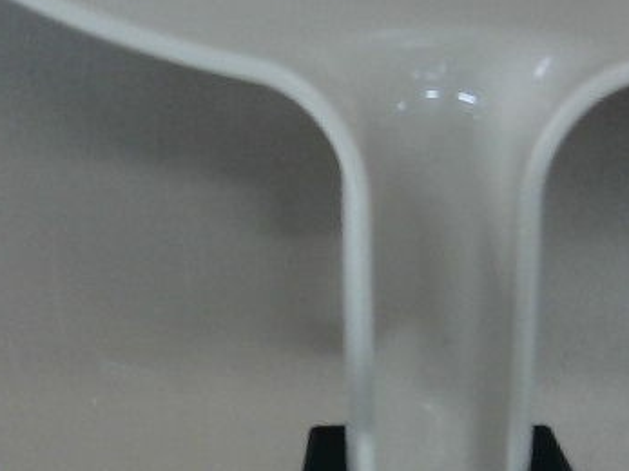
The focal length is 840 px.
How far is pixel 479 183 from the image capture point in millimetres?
162

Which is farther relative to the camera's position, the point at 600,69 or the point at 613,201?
the point at 613,201

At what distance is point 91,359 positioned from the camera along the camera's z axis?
236mm

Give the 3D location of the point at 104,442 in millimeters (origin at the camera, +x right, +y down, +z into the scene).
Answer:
(-62, 61, 247)

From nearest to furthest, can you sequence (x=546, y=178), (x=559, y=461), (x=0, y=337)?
1. (x=559, y=461)
2. (x=546, y=178)
3. (x=0, y=337)

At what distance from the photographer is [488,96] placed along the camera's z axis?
0.16 metres

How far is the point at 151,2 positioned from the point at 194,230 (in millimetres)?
76

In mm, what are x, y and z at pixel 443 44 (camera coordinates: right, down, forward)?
(24, -36, 160)

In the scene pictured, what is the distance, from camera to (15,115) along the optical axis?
8.31 inches

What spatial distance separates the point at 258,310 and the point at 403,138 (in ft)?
0.27

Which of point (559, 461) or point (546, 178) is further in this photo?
point (546, 178)

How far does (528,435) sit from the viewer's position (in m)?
0.14

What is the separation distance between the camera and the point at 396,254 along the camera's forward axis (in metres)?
0.16

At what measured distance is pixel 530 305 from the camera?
161 millimetres

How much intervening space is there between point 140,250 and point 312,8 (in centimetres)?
8.5

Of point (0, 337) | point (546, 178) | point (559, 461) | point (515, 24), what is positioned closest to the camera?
point (559, 461)

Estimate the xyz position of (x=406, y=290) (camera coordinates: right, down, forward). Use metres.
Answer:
(0.018, 0.011, 0.164)

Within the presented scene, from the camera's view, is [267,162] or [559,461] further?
[267,162]

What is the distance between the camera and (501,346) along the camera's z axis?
0.16m

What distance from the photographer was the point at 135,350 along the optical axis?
9.21 inches

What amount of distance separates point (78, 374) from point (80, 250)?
3.8 cm

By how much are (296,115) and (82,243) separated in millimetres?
67

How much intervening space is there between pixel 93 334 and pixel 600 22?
0.503 feet
